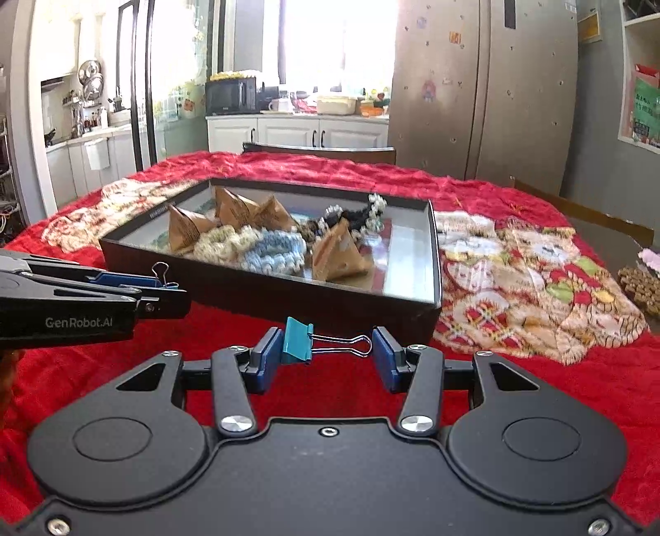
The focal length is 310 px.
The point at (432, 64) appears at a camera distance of 113.4cm.
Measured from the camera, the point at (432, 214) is 32.7cm away.
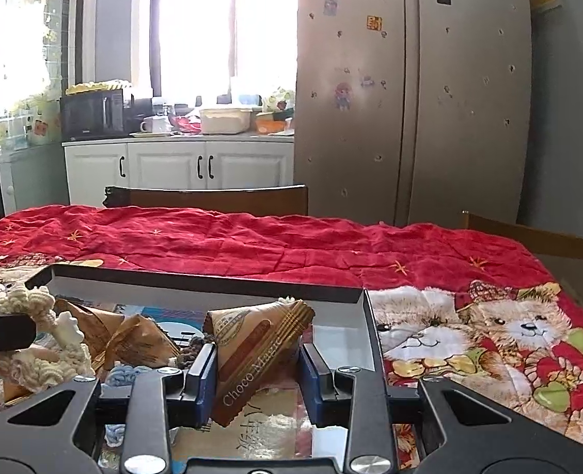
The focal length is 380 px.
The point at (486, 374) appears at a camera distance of 27.1cm.
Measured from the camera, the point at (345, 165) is 140.2cm away.
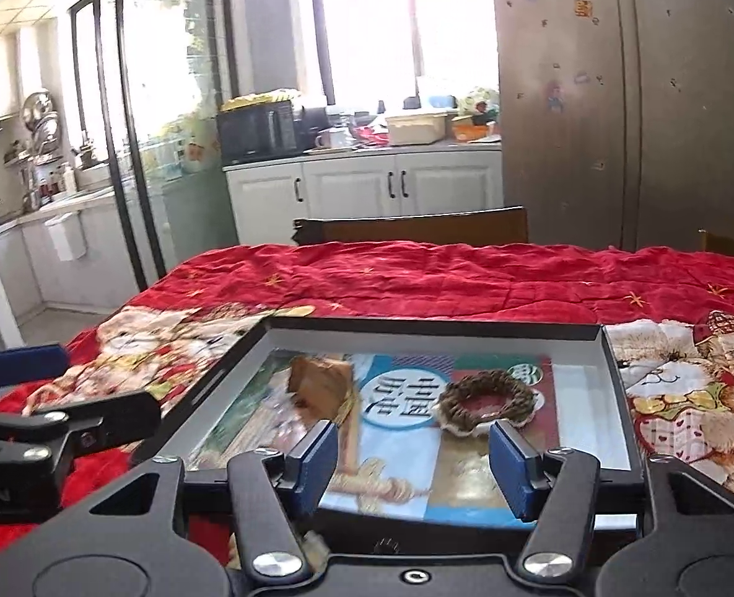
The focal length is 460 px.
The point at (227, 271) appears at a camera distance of 71.3cm.
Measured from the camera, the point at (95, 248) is 256.1cm away.
